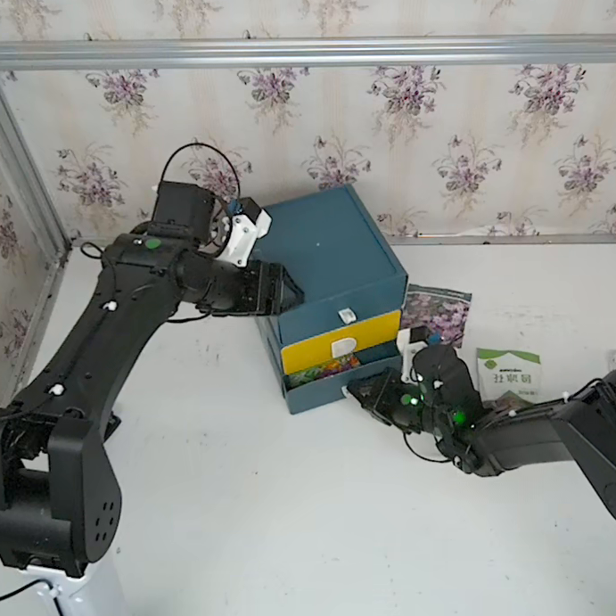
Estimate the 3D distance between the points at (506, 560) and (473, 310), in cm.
42.5
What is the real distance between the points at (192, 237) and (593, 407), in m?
0.434
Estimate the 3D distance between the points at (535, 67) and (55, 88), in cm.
75.0
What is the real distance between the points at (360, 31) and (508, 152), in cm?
34.1
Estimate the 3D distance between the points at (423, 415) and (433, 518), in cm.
16.3
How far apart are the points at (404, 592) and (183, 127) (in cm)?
78.1
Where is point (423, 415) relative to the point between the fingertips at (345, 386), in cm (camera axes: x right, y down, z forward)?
10.2, 2.1, -12.9
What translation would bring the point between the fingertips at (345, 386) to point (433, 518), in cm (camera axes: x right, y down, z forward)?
12.2, 17.2, -7.3
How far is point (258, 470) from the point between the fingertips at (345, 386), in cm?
23.6
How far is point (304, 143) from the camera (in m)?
1.114
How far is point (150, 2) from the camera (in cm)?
92.6
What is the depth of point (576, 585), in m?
0.838
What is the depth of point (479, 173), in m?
1.167
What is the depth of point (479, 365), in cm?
104.0
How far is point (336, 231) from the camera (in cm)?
93.5
